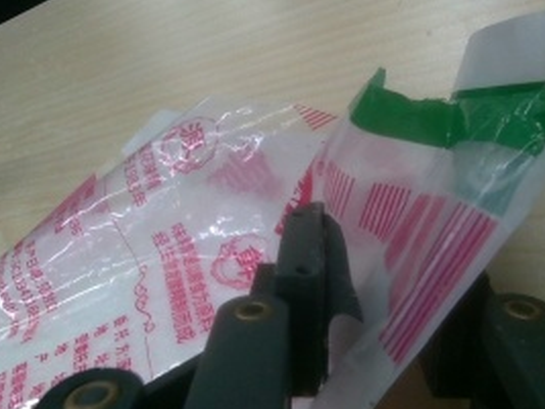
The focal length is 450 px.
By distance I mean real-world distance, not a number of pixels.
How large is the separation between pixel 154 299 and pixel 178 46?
0.193 metres

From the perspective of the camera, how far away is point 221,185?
17.6 cm

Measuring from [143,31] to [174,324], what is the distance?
0.264 metres

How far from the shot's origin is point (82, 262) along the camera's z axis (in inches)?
7.08

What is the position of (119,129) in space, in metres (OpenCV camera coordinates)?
(-0.089, -0.044, 0.273)

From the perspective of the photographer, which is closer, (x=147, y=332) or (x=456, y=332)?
(x=456, y=332)

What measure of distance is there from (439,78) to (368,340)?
0.366 feet

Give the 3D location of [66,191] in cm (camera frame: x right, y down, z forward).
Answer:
(-11.7, -0.8, 26.7)

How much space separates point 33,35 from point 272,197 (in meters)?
0.474

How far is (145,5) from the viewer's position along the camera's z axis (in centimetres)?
36.9

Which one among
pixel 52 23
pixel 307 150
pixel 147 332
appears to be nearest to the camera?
pixel 147 332

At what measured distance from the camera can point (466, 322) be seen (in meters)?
0.071

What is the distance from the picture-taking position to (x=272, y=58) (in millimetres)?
223

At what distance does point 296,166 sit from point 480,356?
104 mm

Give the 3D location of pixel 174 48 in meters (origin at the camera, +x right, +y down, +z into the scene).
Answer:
(-0.062, -0.100, 0.293)

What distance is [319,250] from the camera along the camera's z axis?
0.262 feet

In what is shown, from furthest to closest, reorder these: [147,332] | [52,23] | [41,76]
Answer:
[52,23] → [41,76] → [147,332]

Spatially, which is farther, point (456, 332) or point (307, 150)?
point (307, 150)

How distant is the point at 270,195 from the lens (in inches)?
6.35

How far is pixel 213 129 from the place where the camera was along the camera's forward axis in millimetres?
195

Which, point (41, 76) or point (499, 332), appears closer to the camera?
point (499, 332)

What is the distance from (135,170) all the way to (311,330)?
14.5 centimetres

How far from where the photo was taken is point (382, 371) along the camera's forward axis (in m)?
0.073
